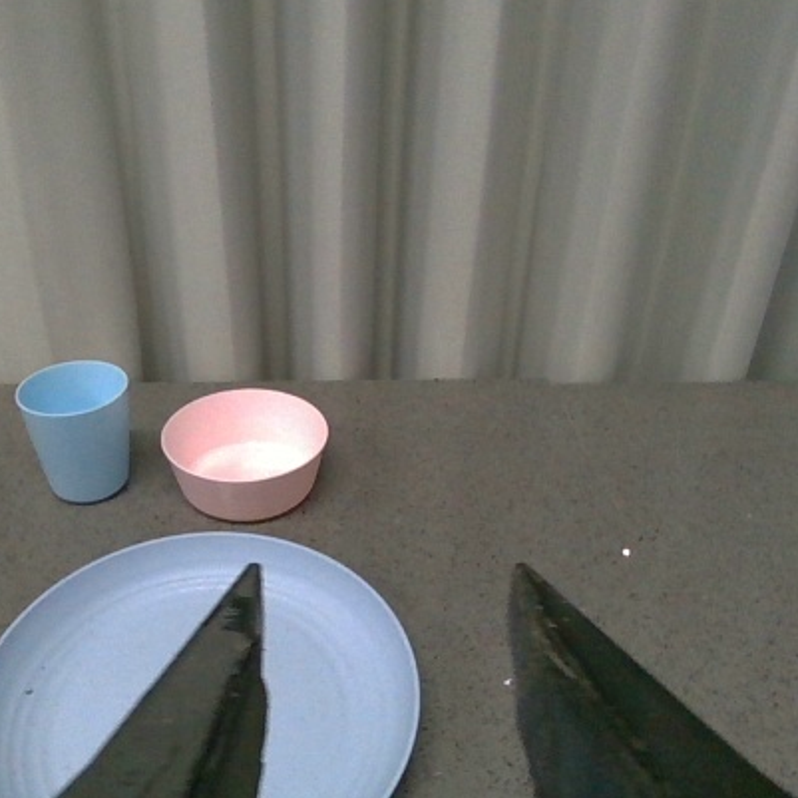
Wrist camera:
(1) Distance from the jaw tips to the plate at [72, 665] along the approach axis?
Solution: 22.5 cm.
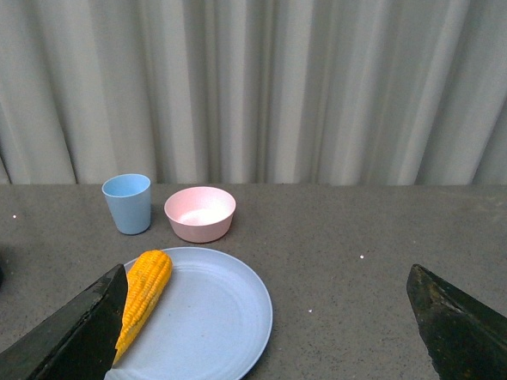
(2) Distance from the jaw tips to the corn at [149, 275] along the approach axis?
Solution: 24.3 cm.
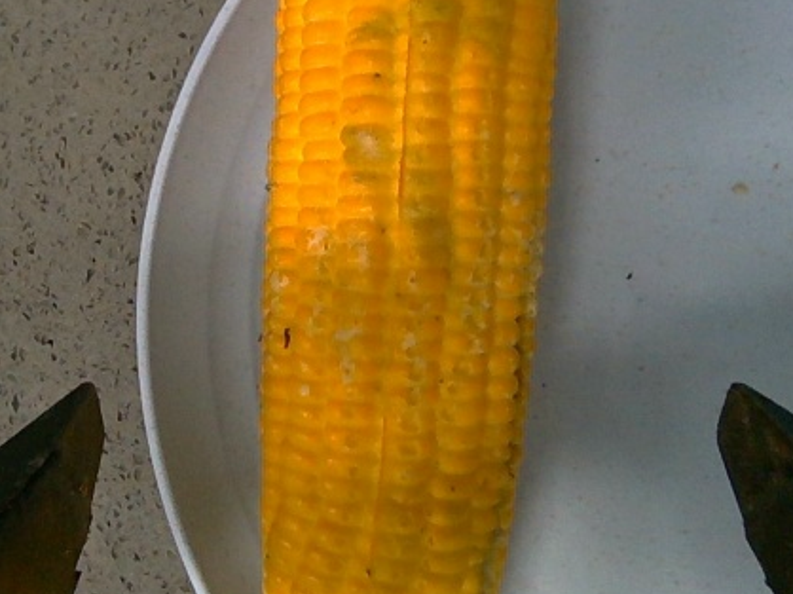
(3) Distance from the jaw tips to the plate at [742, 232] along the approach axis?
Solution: 4.6 cm.
